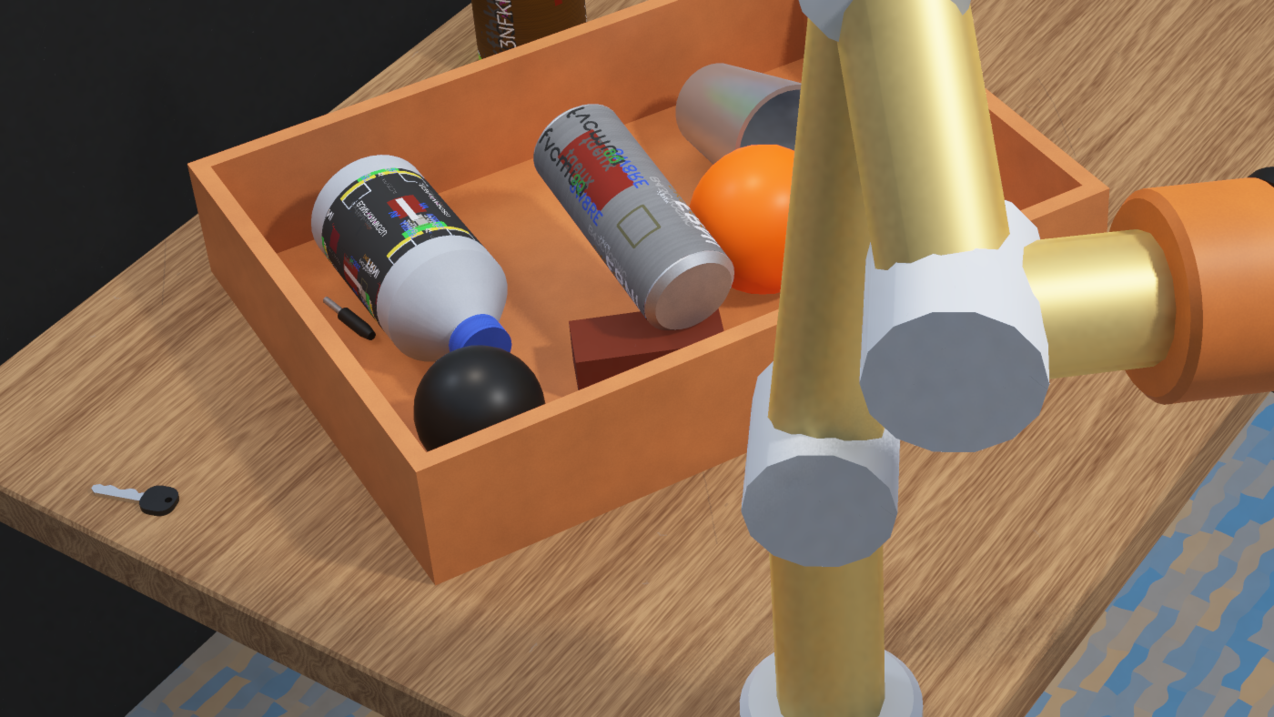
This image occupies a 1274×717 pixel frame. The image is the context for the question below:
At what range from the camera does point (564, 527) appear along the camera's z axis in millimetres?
1282

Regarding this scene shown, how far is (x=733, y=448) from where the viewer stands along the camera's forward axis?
1.311m

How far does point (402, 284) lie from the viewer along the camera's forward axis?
1.342 meters

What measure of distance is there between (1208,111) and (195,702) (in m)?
1.092

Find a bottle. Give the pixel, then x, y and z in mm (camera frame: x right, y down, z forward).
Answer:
[409, 259], at (-119, -52, 1347)

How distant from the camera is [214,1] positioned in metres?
2.002

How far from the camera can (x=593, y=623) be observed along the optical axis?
1.232 meters

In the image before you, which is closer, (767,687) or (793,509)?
(793,509)

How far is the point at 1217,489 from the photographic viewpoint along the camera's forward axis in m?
2.330

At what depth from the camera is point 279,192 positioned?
1.449 meters

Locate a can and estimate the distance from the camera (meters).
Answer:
[633,217], 1.333 meters

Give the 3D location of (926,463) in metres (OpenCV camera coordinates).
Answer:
(0.146, 0.053, 1.302)

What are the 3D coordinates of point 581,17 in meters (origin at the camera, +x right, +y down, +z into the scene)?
(-0.034, -0.208, 1.573)

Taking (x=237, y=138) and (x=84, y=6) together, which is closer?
(x=84, y=6)

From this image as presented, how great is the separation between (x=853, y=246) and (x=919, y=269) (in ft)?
0.327

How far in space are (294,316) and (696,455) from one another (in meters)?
0.218

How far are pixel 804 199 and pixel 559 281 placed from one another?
49.8 cm

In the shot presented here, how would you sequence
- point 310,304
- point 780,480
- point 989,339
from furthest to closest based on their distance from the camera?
point 310,304 > point 780,480 > point 989,339

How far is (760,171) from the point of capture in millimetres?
1363
